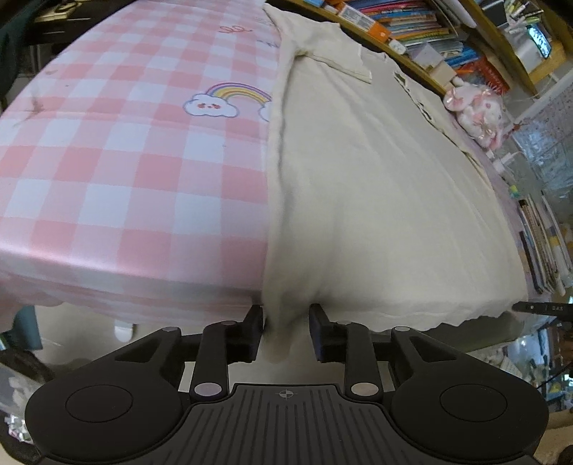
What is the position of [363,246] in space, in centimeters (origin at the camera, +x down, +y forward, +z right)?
(-0.1, 17.4, 5.1)

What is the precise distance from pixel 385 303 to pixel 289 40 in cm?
32.6

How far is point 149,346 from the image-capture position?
79mm

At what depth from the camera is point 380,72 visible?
0.417m

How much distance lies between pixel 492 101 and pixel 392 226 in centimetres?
71.9

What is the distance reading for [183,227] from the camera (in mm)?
125

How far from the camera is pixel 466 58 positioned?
1.707 feet

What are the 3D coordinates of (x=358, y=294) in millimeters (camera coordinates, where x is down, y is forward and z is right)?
(29, 157, 43)

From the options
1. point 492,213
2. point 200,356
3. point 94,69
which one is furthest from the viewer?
point 492,213

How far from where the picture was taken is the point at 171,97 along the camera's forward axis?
0.158m

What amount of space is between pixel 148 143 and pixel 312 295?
13.0cm

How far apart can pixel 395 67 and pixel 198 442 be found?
709 mm

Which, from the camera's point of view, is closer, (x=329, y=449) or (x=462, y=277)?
(x=329, y=449)

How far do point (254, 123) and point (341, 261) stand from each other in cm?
11.6

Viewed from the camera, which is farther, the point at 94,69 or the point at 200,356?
the point at 94,69

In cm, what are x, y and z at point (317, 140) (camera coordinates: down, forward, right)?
(-8.7, 20.4, 2.5)

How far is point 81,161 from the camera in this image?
110mm

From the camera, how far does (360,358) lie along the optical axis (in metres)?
0.075

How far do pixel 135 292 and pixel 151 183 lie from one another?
57 mm

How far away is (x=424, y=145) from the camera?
0.324 metres

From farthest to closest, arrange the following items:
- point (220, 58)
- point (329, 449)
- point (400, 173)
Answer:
point (400, 173), point (220, 58), point (329, 449)

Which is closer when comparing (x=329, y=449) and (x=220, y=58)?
(x=329, y=449)

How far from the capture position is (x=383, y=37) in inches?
18.48
